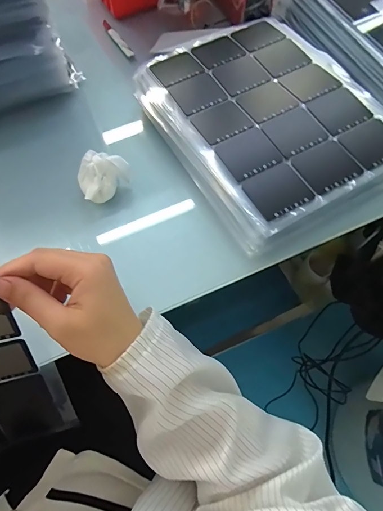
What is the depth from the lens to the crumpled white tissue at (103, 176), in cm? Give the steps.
Edges: (102, 152), (102, 203)
Real size parallel to the image plane: about 5.8 cm
Size in the image = 203 - 152 = 51 px
Focal length: about 330 px
Distance from the camera = focal length * real size / size in the image = 330 * 5.8 / 51 = 37.5 cm
